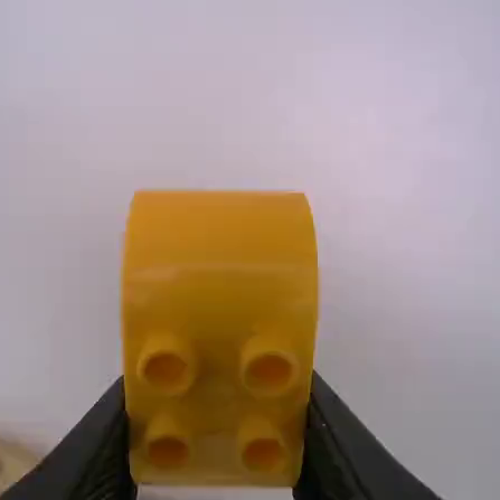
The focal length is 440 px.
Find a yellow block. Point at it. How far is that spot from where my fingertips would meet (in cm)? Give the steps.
Where the fingertips would meet: at (217, 394), depth ≈ 9.5 cm
Yellow block: at (219, 279), depth ≈ 7.0 cm
Forward = object depth − fingertip depth = 7.0 − 9.5 = -2.5 cm
Right of the fingertips ≈ 0.0 cm
Down from the fingertips ≈ -2.8 cm
Distance = √(forward² + right² + down²) = √((-2.5)² + 0.0² + (-2.8)²) = 3.8 cm
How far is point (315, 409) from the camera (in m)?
0.07
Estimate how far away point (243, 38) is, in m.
0.20
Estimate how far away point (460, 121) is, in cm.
18.4
